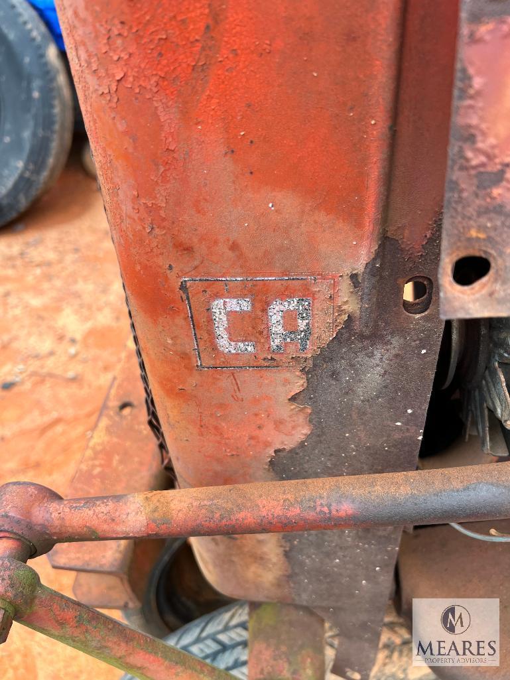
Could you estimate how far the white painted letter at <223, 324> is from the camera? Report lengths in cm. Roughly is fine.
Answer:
53 cm
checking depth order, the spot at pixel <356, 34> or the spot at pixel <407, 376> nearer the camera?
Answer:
the spot at pixel <356, 34>
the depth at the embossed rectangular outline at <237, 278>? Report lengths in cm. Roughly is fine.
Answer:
51 cm
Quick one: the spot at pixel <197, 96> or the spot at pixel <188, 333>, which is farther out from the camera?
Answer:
the spot at pixel <188, 333>
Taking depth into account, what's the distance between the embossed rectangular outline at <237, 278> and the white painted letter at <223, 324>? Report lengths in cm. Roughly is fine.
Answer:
4 cm
